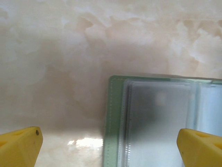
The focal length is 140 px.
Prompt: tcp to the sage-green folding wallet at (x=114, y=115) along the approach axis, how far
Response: Roughly 3.0 cm ahead of the tips.

